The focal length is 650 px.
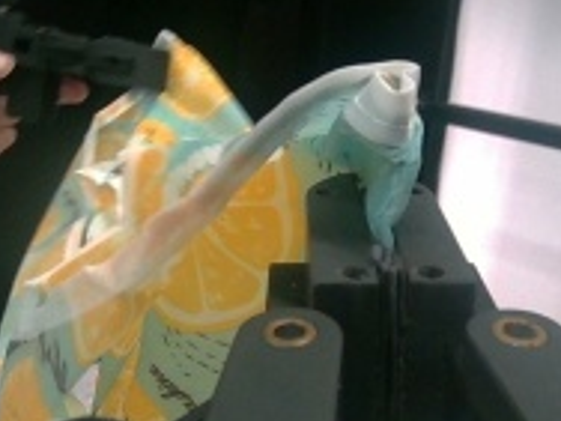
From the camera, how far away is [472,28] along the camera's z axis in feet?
5.918

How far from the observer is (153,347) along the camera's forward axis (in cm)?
14.7

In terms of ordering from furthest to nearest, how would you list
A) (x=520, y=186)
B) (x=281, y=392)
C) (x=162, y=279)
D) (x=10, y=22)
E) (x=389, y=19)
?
(x=520, y=186) > (x=389, y=19) > (x=10, y=22) > (x=162, y=279) > (x=281, y=392)

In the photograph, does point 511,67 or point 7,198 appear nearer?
point 7,198

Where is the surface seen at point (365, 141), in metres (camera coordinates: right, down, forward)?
(0.013, -0.011, 0.099)

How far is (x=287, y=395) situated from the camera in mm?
62

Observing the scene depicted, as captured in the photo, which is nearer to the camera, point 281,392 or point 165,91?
point 281,392

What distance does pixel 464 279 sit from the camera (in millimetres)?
79

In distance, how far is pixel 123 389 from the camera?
14.8cm

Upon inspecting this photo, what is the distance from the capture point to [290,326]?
0.242ft

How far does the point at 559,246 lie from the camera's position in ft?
5.886

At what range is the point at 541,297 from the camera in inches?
73.43

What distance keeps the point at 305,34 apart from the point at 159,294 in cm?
151.3

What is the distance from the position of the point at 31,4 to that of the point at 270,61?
0.603 m

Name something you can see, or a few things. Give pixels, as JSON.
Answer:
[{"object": "white drawstring", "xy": [290, 111]}]

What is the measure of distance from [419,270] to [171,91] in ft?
0.988

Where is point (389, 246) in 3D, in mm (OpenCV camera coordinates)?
(15, 5, 91)

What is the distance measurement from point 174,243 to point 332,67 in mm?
1527
